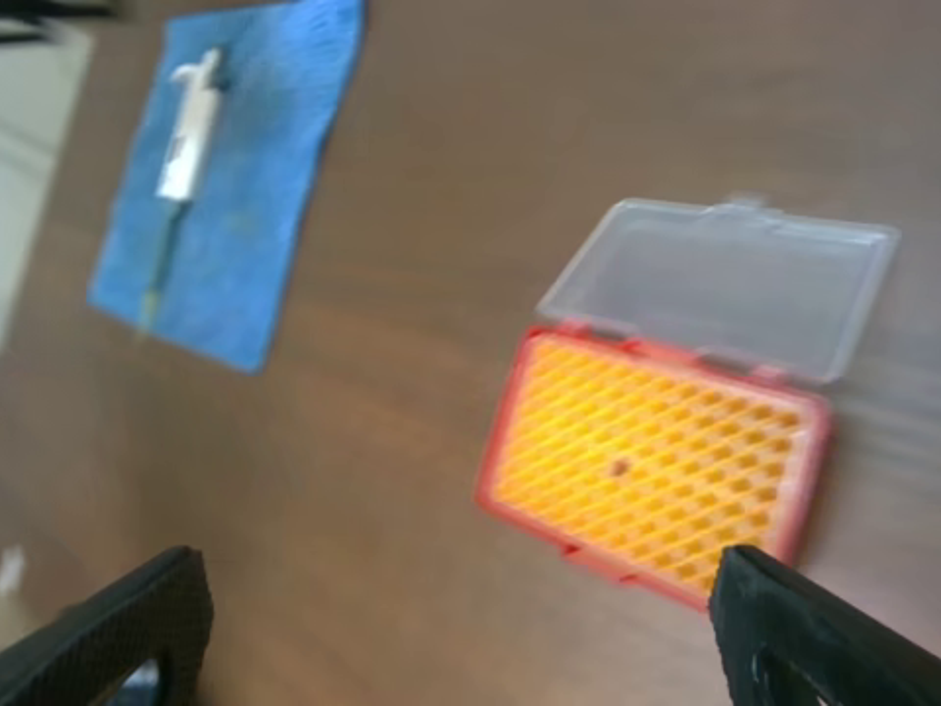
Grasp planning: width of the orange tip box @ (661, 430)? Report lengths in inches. 4.8 in
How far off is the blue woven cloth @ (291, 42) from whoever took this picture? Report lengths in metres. 0.537 m
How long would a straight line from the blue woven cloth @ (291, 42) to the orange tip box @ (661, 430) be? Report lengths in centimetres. 46.5 cm
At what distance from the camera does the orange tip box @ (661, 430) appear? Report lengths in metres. 0.252 m
